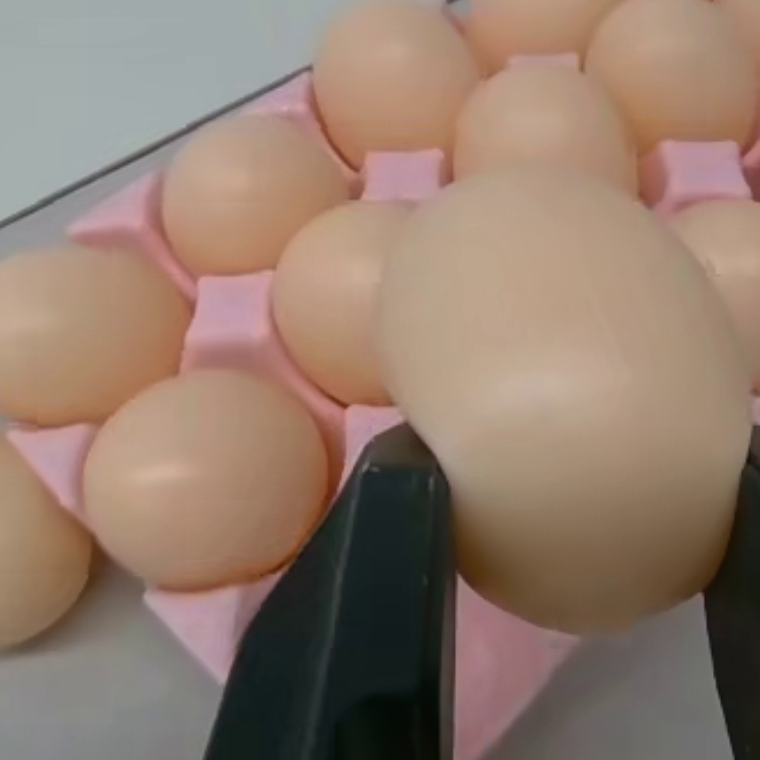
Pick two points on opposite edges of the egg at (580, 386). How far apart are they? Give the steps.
Real size ≈ 3.4 cm
Endpoints: (433, 449), (733, 323)
Size in pixels = √((733 - 433)² + (449 - 323)²) = 325 px
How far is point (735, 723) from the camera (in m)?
0.083
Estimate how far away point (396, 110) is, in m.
0.198
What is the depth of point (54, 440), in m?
0.158
